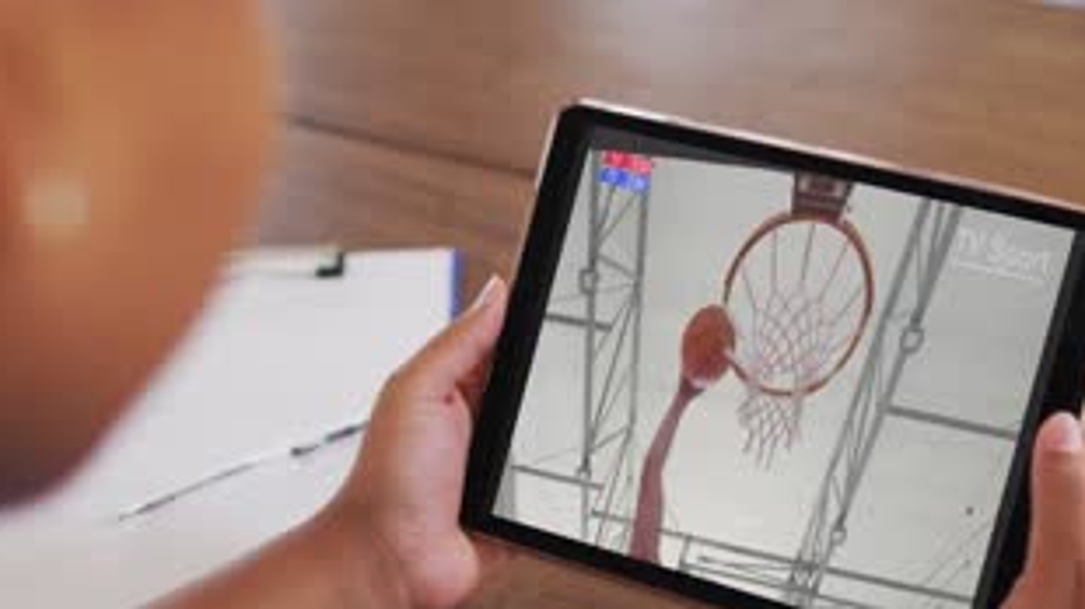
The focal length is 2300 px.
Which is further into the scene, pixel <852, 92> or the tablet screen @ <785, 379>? Pixel <852, 92>.
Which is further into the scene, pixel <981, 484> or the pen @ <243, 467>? The pen @ <243, 467>.
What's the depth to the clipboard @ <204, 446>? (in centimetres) 111.8 centimetres.
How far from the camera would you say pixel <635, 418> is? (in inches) 39.7 inches.
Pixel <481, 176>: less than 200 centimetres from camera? Yes.
